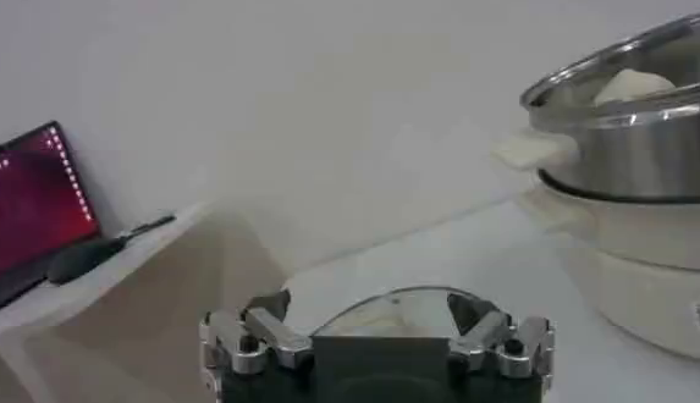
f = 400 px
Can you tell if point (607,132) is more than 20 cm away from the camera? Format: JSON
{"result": true}
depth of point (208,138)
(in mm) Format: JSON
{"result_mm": 776}
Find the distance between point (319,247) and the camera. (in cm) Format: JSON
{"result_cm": 79.1}
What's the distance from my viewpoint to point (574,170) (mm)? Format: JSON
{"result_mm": 306}
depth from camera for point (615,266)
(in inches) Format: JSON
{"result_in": 12.3}
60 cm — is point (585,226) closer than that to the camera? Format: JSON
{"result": true}
